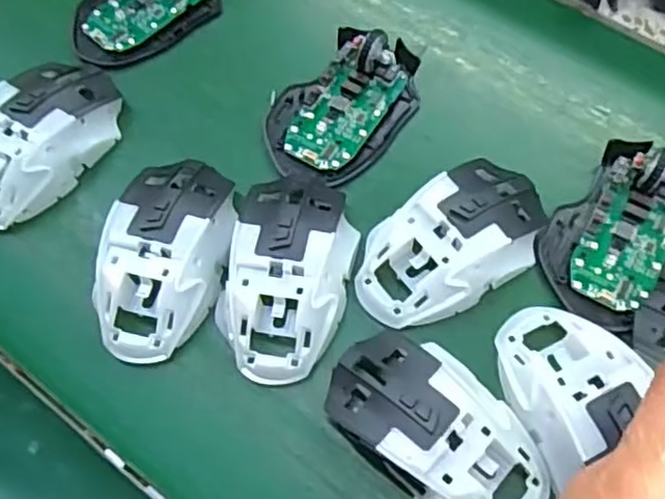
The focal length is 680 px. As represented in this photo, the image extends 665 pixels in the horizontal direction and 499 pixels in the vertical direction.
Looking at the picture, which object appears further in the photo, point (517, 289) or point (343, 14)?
point (343, 14)

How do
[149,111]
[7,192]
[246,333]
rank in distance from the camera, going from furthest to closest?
1. [149,111]
2. [7,192]
3. [246,333]

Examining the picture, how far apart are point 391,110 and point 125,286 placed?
0.631 ft

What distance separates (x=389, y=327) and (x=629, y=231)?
0.146 meters

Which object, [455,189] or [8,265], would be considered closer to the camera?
[455,189]

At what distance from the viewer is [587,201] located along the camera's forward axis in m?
0.392

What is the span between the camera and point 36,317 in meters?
0.393

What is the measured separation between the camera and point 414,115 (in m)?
0.427

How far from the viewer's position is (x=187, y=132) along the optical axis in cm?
42.4

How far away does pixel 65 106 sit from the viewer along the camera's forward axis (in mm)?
404

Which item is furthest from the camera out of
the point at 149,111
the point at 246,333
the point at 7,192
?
the point at 149,111

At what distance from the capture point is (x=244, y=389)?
36.3 cm

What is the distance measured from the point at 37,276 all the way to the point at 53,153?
73 mm

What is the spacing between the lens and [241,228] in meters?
0.358

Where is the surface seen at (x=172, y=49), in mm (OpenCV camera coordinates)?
(-107, -135, 455)

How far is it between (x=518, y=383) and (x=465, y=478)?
0.058 m

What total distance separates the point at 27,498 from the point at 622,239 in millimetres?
340

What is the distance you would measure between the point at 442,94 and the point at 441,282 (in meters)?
0.145

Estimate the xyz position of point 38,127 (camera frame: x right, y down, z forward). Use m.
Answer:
(-0.170, -0.071, 0.395)

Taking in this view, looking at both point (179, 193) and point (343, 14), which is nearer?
point (179, 193)

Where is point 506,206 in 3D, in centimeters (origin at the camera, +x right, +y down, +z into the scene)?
(9.4, -2.3, 36.2)

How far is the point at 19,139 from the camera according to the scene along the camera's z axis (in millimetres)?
391

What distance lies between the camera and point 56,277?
404 millimetres
